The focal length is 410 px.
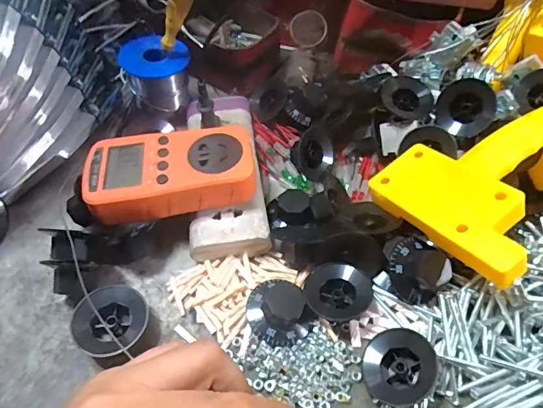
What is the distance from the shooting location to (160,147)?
32.8 centimetres

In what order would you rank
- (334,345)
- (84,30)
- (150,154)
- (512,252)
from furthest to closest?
(84,30), (150,154), (334,345), (512,252)

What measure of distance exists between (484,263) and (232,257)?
0.179 meters

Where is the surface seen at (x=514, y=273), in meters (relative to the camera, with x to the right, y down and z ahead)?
(0.150, 0.043, 0.256)

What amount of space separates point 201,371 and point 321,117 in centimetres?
30.2

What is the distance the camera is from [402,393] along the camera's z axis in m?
0.263

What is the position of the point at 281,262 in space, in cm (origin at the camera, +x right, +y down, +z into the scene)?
(0.8, 4.8, 33.7)

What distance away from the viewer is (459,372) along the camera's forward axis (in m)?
0.287

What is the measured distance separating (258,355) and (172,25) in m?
0.292

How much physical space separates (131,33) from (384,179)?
0.303m

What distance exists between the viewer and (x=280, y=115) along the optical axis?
0.412 meters

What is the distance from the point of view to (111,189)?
0.305m

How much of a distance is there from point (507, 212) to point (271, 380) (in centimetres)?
19.5

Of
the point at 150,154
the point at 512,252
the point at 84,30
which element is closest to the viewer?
the point at 512,252

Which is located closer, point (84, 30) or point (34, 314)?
point (34, 314)

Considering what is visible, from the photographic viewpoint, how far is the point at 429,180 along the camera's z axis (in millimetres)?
318

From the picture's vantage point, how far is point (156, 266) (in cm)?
33.0

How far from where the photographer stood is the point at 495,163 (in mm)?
318

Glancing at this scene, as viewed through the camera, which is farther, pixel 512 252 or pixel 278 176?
pixel 278 176

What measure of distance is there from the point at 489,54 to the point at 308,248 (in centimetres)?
26.3

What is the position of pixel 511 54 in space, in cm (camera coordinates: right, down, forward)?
(21.8, -13.6, 37.5)

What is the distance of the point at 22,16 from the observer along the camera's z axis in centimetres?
31.5

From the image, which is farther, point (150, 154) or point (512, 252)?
point (150, 154)
